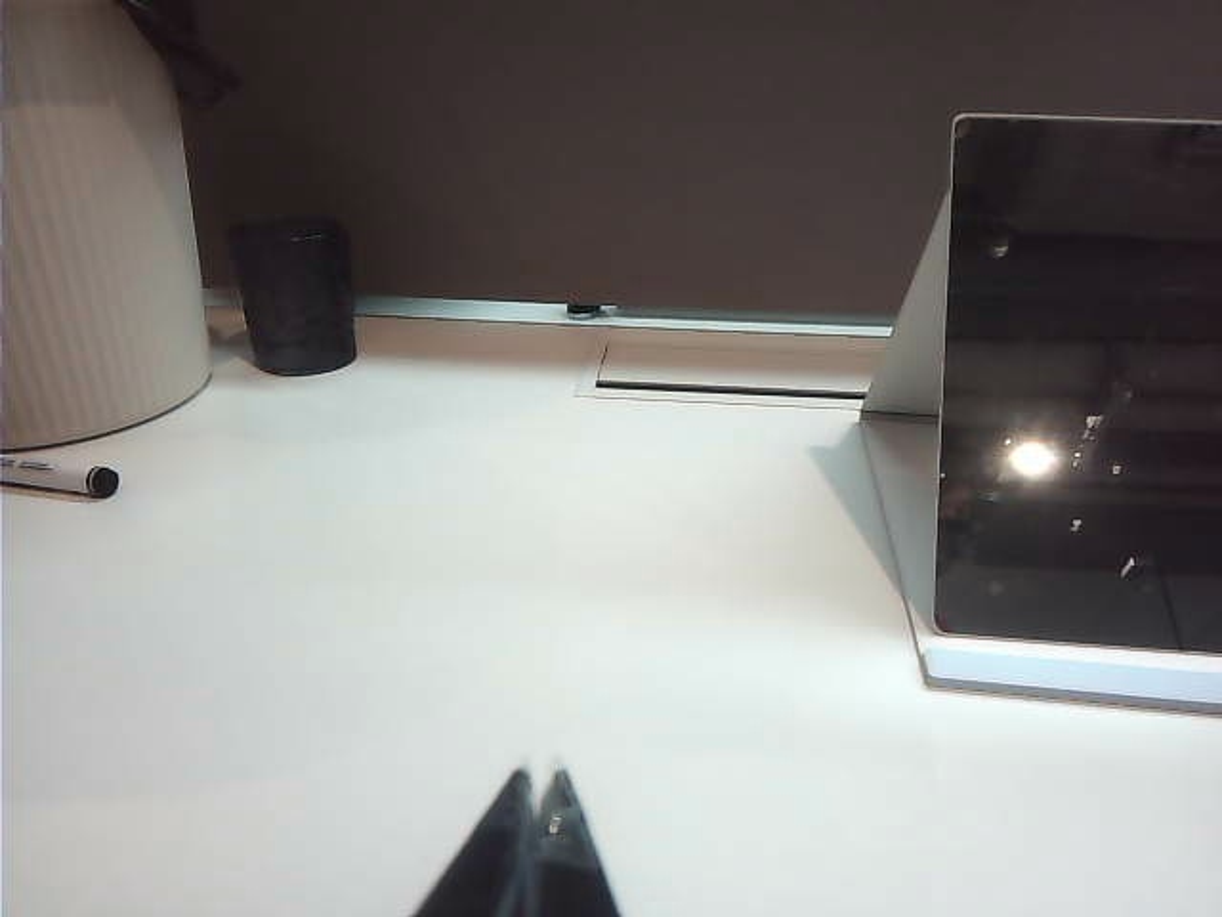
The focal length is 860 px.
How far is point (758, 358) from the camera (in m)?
0.680
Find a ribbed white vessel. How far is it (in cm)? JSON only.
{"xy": [84, 213], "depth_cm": 48.3}
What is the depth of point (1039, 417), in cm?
38.3
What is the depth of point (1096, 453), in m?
0.380
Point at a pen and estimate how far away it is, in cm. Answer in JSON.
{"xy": [63, 482], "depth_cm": 47.1}
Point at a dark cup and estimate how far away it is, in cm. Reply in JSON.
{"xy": [296, 295], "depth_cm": 61.5}
